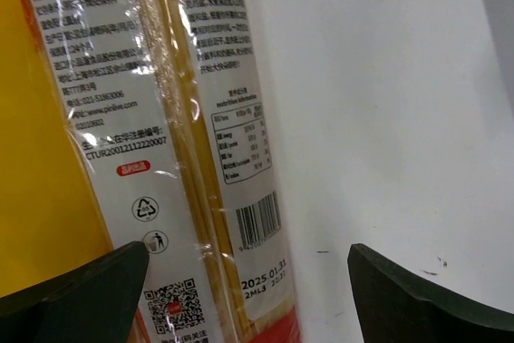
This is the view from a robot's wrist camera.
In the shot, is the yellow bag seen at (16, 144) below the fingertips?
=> No.
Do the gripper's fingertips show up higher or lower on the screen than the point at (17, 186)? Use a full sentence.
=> The gripper's fingertips are lower in the frame.
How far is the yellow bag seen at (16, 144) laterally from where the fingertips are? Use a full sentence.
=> Relative to the jaws, the side-to-side position of the yellow bag seen at (16, 144) is 8.8cm left.
